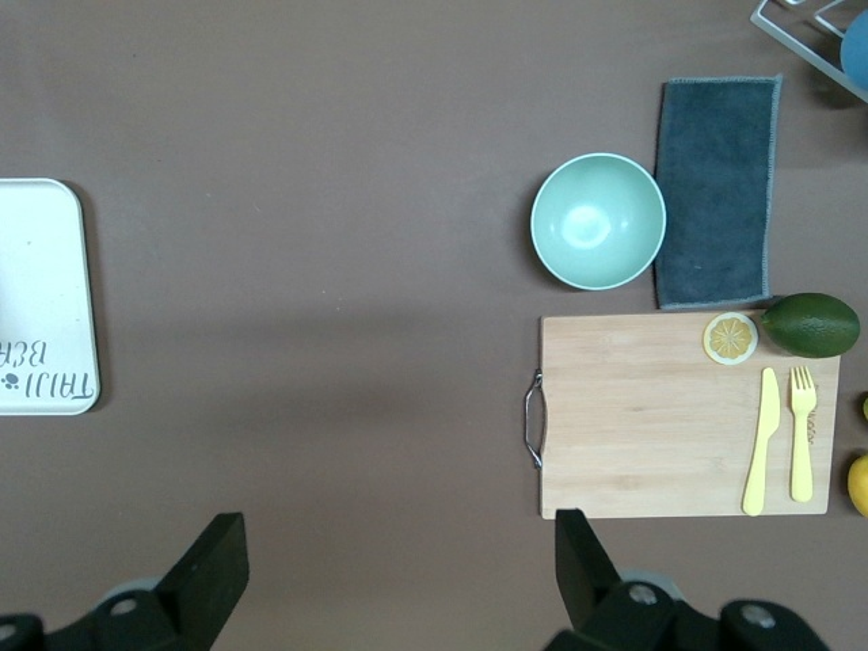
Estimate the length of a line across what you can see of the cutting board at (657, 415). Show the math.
Actual size ~ 32.4 cm
Edges: (547, 415), (834, 415)
Size in the image = 834 - 547 = 287 px
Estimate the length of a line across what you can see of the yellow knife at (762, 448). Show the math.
Actual size ~ 16.5 cm
Edges: (753, 515), (774, 374)
Size in the image = sqrt((774 - 753)**2 + (515 - 374)**2) = 143 px
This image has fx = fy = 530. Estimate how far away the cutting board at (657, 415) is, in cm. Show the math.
Distance = focal length * actual size / size in the image = 530 * 32.4 / 287 = 59.8 cm
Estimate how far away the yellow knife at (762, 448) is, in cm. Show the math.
Distance = focal length * actual size / size in the image = 530 * 16.5 / 143 = 61.2 cm
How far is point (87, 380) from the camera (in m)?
0.597
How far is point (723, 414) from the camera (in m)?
0.584
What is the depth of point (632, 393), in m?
0.582
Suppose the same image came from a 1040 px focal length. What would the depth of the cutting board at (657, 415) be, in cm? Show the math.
Distance = focal length * actual size / size in the image = 1040 * 32.4 / 287 = 117.4 cm
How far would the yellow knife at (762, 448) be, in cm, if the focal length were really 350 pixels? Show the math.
Distance = focal length * actual size / size in the image = 350 * 16.5 / 143 = 40.4 cm
